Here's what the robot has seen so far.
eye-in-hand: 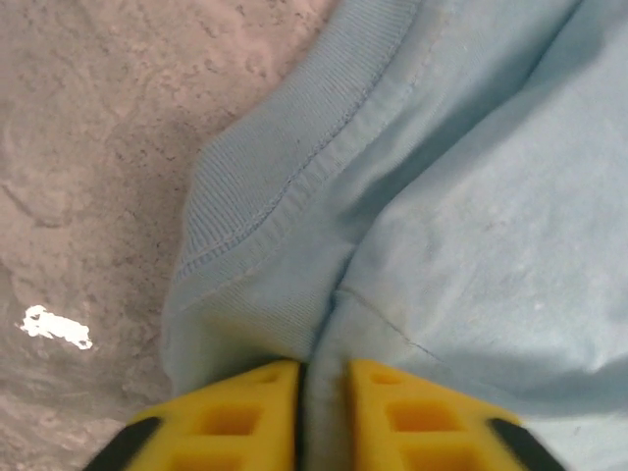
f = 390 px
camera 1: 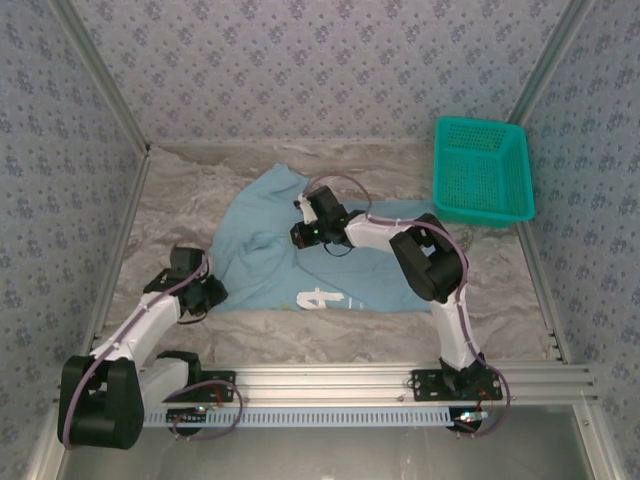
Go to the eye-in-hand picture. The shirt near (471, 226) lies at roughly 0.103 meters from the camera.
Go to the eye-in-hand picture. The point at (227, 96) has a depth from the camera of 0.090 meters.
